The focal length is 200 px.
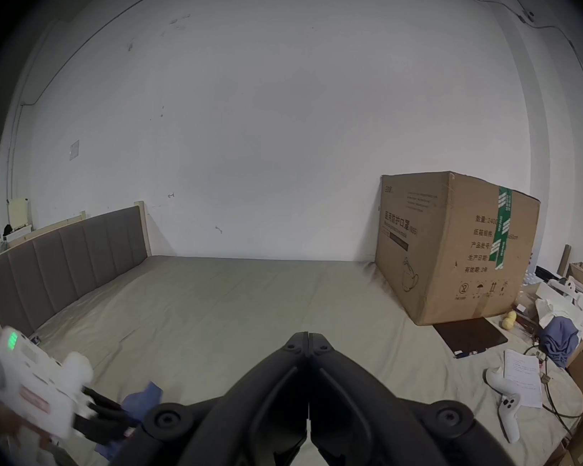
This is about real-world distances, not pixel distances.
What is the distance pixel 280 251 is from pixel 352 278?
451 mm

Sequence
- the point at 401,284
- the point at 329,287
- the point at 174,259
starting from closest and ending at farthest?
1. the point at 401,284
2. the point at 329,287
3. the point at 174,259

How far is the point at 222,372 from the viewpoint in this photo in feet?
1.296

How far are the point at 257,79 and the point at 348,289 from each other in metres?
1.203

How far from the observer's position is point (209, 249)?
1.209 m

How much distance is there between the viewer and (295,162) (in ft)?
3.434

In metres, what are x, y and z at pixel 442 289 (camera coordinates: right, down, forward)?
(0.468, 0.169, 0.498)

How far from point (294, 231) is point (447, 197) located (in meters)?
0.810

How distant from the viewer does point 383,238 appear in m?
0.984

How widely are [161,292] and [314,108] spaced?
3.817 ft

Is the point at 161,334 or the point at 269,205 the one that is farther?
the point at 269,205

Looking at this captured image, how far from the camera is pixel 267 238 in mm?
1159

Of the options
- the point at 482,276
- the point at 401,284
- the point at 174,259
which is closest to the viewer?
the point at 482,276

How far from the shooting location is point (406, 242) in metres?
0.709

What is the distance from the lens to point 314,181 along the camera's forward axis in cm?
106.2

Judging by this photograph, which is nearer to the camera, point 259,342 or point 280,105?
point 259,342

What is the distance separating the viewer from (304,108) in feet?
3.179

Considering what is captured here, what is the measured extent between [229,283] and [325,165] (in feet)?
2.489

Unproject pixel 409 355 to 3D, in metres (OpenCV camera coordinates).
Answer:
(0.314, 0.325, 0.414)

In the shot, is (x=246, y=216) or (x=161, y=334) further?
(x=246, y=216)

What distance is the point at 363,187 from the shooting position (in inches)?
41.01

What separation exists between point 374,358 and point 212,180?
1143mm

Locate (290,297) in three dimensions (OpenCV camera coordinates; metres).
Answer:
(-0.004, 0.244, 0.745)
